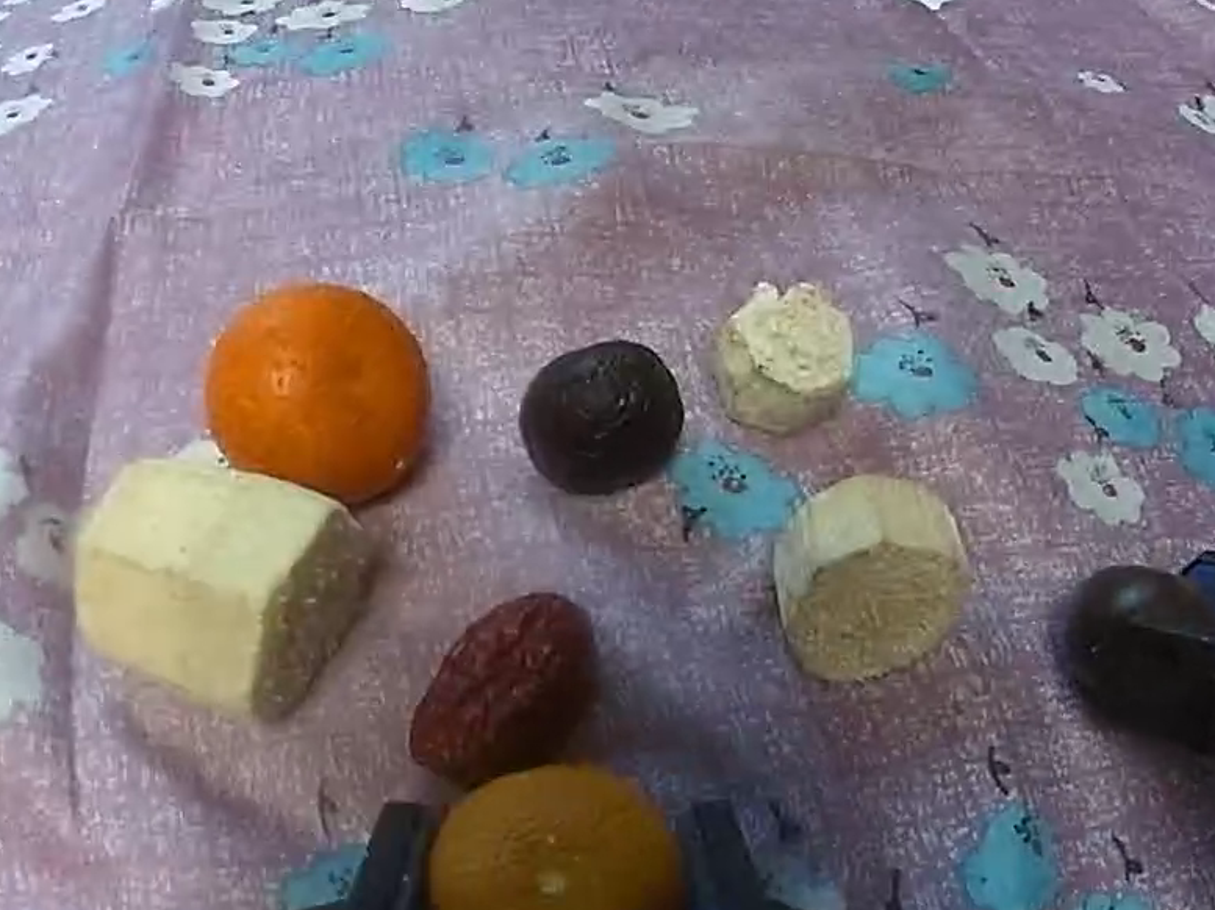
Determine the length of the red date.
30 mm
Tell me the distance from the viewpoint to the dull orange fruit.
99 mm
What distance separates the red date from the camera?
124 mm
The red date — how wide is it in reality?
21 mm
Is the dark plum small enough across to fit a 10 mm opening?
nope
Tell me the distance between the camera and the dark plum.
144 mm
